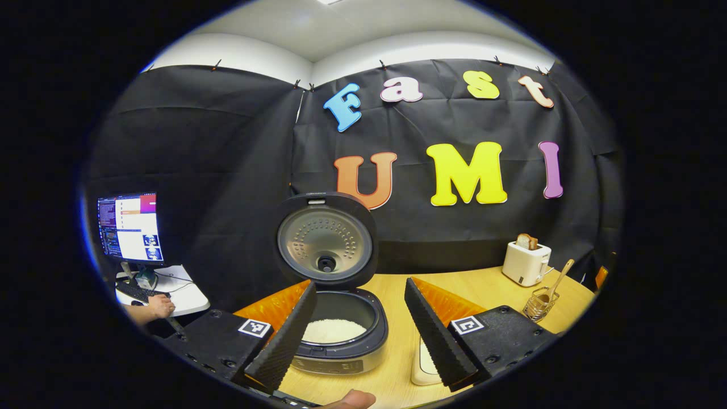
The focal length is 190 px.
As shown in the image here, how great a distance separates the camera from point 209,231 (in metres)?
0.594

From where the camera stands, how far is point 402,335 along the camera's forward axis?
0.317 m

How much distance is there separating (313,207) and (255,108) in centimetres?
89.7

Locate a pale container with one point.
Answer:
(422, 363)

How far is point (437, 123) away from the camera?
65.2 cm

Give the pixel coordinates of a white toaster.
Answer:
(525,262)

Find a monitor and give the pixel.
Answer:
[130,227]

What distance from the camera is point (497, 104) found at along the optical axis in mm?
509

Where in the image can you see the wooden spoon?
(559, 279)

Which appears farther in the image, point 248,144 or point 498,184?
point 248,144

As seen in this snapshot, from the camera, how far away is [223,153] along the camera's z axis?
0.638m

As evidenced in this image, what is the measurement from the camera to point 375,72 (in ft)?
2.519

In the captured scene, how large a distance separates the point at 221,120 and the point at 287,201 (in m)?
0.793

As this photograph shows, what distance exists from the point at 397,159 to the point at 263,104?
82.9 cm

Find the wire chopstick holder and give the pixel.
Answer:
[539,307]

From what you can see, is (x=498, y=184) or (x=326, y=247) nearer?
(x=326, y=247)

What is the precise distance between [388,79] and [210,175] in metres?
1.048

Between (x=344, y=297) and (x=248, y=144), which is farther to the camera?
(x=248, y=144)

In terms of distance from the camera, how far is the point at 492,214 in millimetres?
579

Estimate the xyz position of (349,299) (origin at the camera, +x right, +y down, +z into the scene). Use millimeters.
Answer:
(-27, 220, 326)

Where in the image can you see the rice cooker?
[341,355]

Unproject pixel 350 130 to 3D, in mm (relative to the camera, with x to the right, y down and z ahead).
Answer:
(-63, -430, 839)

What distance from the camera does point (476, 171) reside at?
0.593 m
